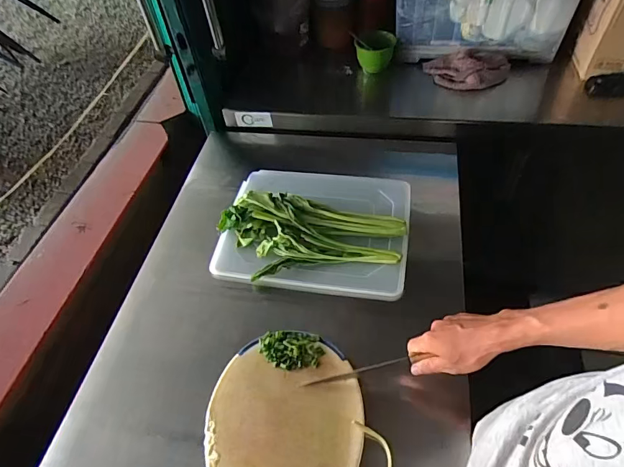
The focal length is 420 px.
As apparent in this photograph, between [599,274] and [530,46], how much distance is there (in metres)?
0.572

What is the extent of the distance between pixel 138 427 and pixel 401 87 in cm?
91.7

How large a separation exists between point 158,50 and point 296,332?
0.721 meters

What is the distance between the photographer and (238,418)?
2.001 ft

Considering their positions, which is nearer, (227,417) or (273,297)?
(227,417)

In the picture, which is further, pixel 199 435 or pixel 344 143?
pixel 344 143

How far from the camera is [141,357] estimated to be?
690 millimetres

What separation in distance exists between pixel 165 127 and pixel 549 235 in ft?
3.379

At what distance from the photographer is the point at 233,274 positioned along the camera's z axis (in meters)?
0.785

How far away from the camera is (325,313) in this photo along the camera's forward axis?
0.738 metres

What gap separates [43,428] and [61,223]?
1.577 feet

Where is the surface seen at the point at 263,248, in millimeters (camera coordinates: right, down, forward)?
(-91, 27, 787)

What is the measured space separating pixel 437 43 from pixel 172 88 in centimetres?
75.2

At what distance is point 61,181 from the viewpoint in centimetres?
240.3

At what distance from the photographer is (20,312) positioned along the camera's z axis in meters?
0.821

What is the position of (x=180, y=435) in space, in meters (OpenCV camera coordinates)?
(-0.192, 0.295, 0.616)

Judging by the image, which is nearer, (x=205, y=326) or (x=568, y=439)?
(x=568, y=439)

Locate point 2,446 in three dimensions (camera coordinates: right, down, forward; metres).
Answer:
(-0.675, 0.465, 0.921)

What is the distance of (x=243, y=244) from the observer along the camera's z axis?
0.811 metres

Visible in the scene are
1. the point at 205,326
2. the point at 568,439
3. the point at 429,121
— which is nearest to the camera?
the point at 568,439

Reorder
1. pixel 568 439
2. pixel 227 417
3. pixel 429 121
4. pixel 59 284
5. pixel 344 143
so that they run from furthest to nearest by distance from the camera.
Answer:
pixel 344 143 > pixel 429 121 > pixel 59 284 > pixel 227 417 > pixel 568 439

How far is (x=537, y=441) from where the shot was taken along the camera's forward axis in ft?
1.205

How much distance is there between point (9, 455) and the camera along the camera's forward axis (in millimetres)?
919
